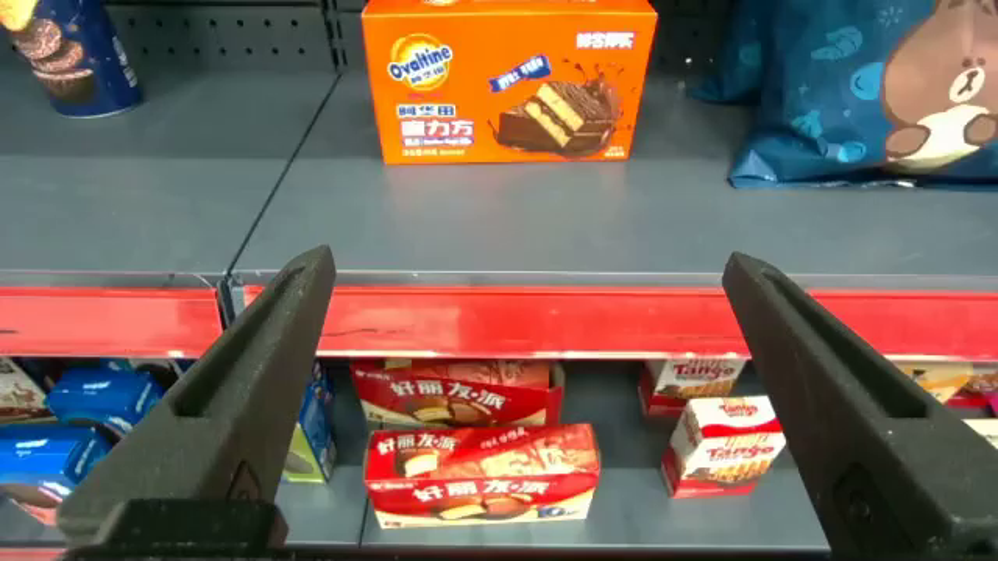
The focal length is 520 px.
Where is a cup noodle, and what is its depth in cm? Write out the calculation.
Pixel: (515, 474)
Edges: (365, 480), (599, 472)
Span in pixels = √((599 - 365)² + (480 - 472)²) = 234 px
Physical span ≈ 22.7 cm
Distance = focal length · physical span / span in pixels = 520 · 22.7 / 234 = 50.4 cm
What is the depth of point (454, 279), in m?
0.28
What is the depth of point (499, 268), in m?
0.28
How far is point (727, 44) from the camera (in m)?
0.45
